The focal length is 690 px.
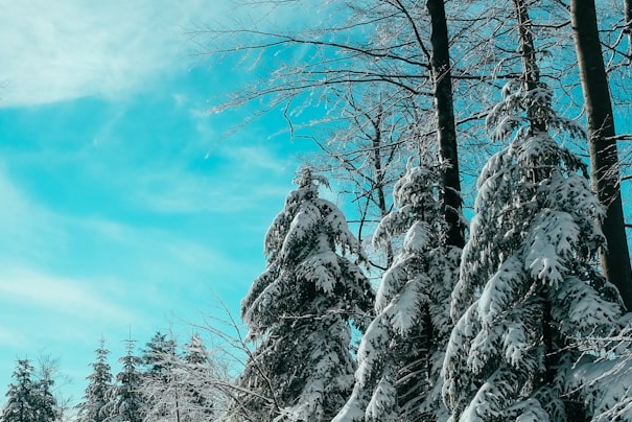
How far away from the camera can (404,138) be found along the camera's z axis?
12864mm

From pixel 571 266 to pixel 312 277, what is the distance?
5767 mm

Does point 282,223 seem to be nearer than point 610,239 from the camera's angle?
No

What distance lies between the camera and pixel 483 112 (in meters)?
11.0

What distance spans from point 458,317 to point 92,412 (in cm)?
2500

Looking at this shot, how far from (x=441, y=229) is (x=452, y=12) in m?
4.39

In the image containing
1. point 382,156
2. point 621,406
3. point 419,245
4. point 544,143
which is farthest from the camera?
point 382,156

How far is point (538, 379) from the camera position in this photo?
7764 millimetres

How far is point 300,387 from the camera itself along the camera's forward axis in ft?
41.4

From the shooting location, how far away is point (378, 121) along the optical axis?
663 inches

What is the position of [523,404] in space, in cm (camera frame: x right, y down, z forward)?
(214, 202, 732)

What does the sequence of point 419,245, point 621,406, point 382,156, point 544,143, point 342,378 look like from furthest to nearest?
point 382,156, point 342,378, point 419,245, point 544,143, point 621,406

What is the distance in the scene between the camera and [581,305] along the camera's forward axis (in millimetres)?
7224

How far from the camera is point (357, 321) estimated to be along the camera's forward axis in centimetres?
1318

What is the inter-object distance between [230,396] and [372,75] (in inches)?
221

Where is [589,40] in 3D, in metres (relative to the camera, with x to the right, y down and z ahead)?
(3.35, -2.09, 8.98)

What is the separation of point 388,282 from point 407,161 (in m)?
2.99

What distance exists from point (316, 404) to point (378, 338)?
2.91 meters

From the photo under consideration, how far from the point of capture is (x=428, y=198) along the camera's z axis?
418 inches

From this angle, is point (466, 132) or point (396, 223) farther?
point (466, 132)

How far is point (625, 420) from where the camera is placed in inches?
258

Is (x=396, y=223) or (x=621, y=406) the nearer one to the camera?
(x=621, y=406)

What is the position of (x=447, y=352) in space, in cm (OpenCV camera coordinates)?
(147, 160, 789)
